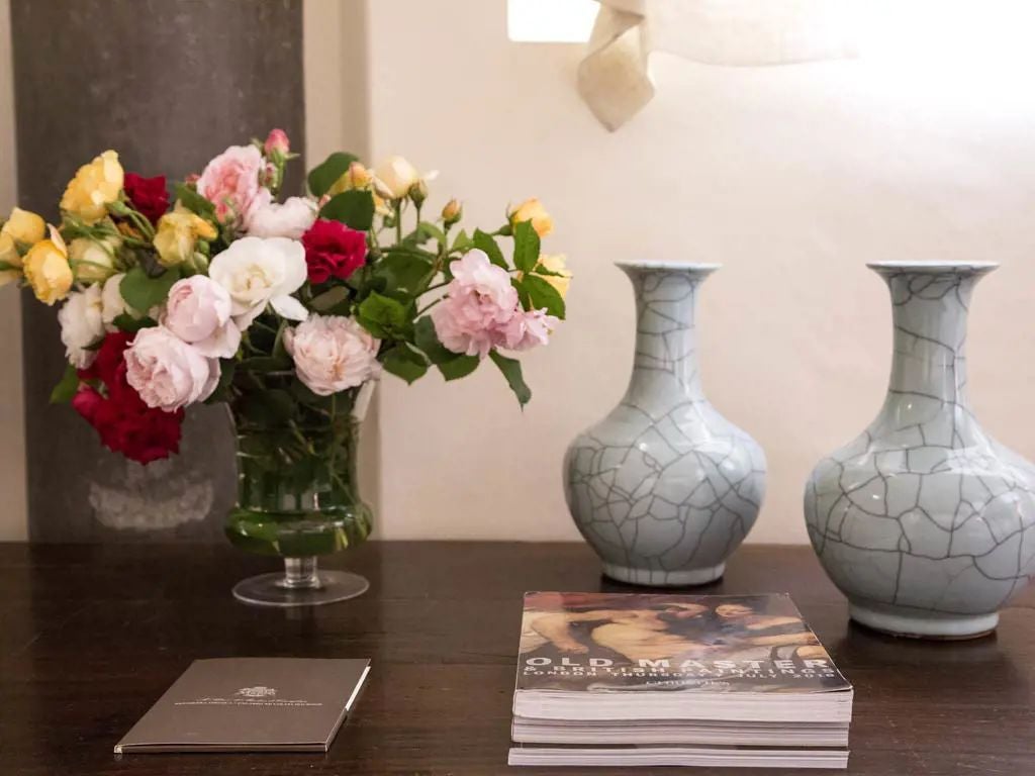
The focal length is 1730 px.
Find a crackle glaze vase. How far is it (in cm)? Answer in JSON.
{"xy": [663, 451], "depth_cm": 146.7}
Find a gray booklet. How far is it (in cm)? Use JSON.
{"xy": [250, 706], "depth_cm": 121.7}
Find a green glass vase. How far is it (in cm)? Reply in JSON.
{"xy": [299, 492], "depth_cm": 145.4}
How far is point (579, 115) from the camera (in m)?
1.668
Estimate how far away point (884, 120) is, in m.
1.662
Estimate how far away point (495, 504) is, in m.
1.730
